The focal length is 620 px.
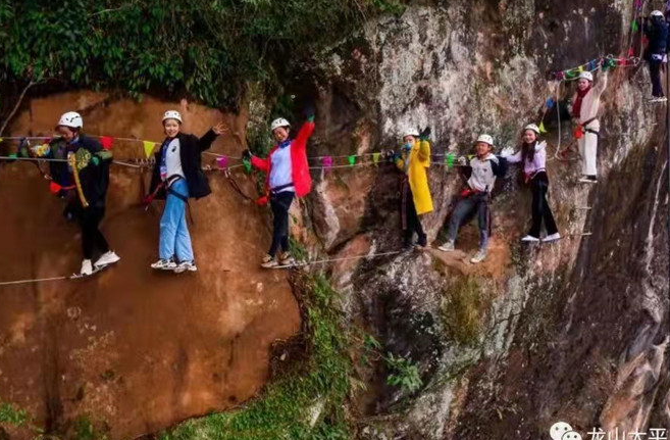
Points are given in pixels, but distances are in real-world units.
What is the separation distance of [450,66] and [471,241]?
101 inches

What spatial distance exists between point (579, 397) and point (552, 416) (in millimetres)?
1089

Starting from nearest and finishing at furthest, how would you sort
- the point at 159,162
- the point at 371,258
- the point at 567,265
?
1. the point at 159,162
2. the point at 371,258
3. the point at 567,265

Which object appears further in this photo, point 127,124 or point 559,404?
point 559,404

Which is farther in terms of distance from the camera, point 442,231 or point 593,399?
point 593,399

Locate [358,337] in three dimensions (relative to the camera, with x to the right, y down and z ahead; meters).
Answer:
(0.31, 1.52, 8.11)

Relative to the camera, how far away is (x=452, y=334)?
28.6ft

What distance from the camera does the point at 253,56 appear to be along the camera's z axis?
23.6 feet

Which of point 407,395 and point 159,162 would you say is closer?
point 159,162

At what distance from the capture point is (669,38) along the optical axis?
11.8m

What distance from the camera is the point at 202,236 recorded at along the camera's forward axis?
22.9 feet

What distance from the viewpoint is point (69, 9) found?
6.32 m

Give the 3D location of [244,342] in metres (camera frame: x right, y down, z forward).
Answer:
(-1.04, 1.40, 7.15)

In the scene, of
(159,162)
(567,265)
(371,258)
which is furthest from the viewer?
(567,265)

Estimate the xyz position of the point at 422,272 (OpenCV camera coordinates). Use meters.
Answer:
(1.21, 0.71, 8.53)

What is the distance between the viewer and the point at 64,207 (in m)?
6.38

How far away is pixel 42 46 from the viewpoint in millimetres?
6313

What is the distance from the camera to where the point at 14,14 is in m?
6.23

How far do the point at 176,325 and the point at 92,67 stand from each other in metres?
2.86

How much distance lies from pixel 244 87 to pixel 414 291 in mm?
3521

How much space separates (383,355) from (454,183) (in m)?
2.65

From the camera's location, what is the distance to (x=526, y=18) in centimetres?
944

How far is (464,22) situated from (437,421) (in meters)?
5.70
